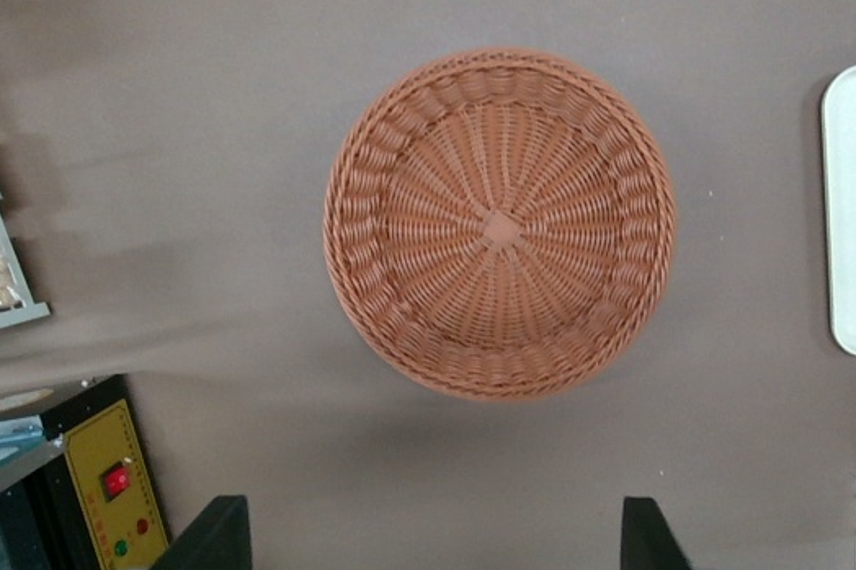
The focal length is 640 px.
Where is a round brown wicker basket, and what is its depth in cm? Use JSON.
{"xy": [500, 214], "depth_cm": 56.7}
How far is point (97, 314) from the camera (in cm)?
59.4
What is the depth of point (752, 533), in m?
0.641
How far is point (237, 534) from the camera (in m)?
0.143
